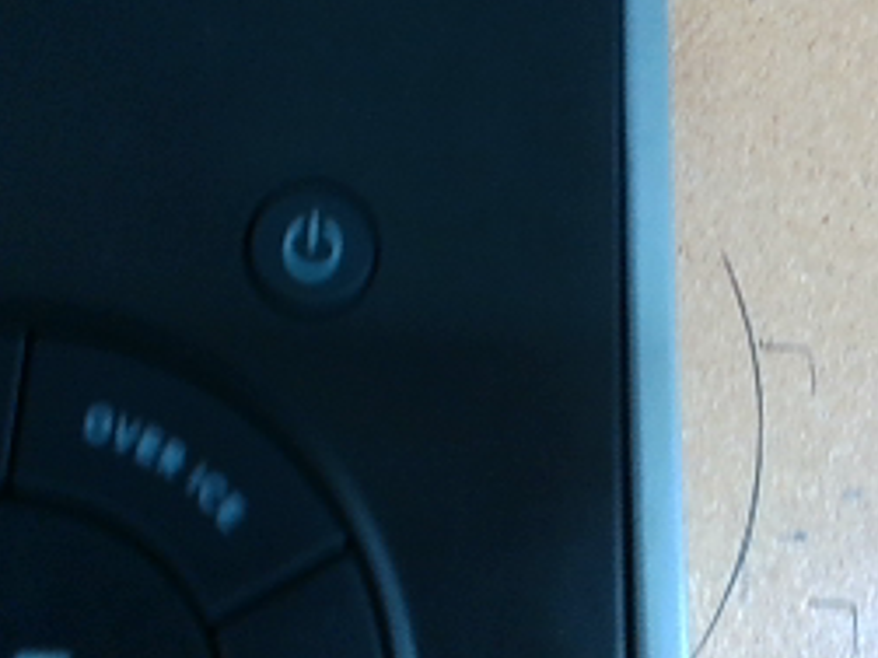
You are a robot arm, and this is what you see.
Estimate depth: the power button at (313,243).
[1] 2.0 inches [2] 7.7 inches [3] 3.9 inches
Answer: 3
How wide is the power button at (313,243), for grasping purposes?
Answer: 0.5 inches
